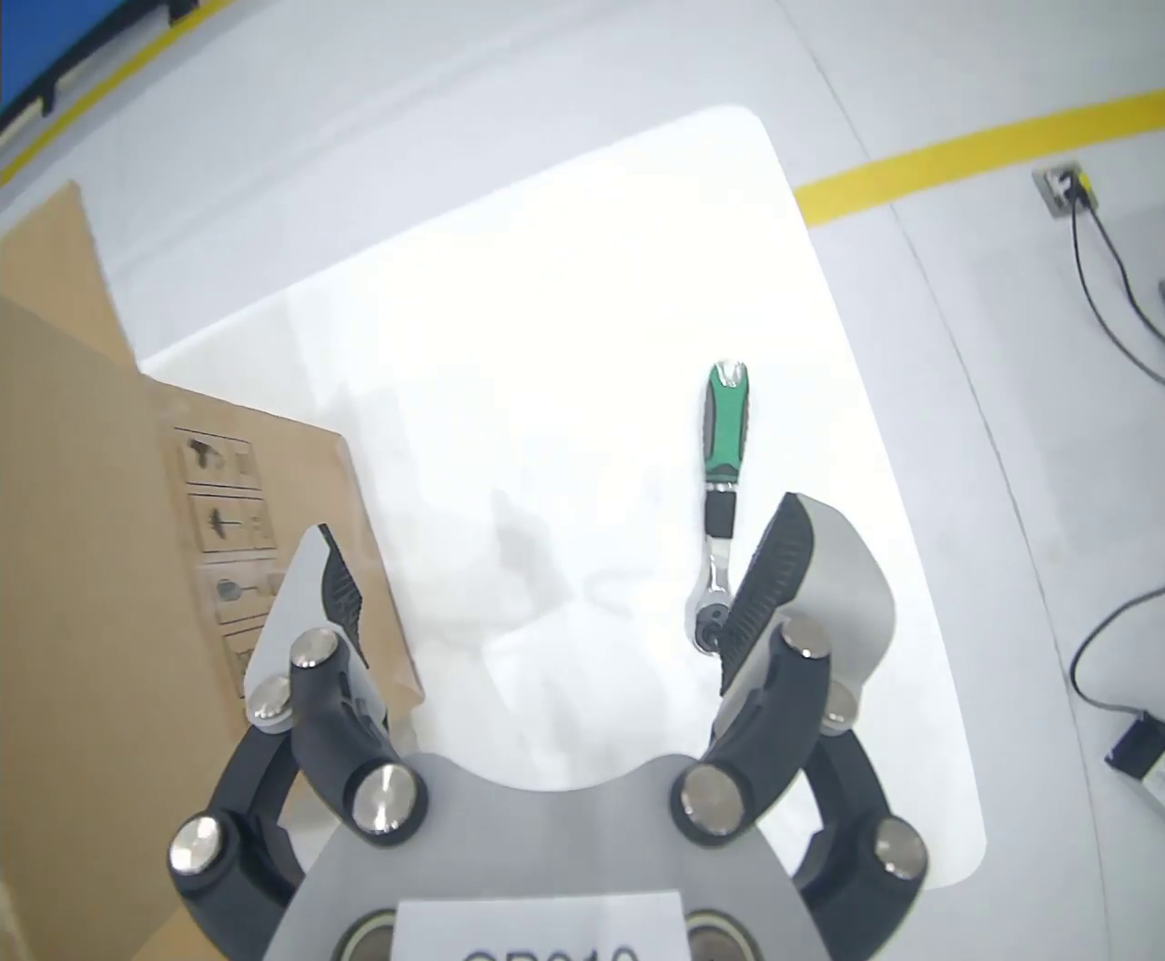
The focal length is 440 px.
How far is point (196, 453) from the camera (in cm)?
23.8
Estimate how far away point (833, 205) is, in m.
0.926
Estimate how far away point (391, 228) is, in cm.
114.3
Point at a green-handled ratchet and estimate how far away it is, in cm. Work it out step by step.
Position in the image: (725, 401)
Opposite edges: (711, 653), (729, 360)
Size in pixels = sqrt((729 - 711)**2 + (653 - 360)**2) = 294 px
Actual size ~ 19.8 cm
Depth = focal length * actual size / size in pixels = 440 * 19.8 / 294 = 29.6 cm
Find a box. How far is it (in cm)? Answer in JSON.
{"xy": [156, 511], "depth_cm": 20.2}
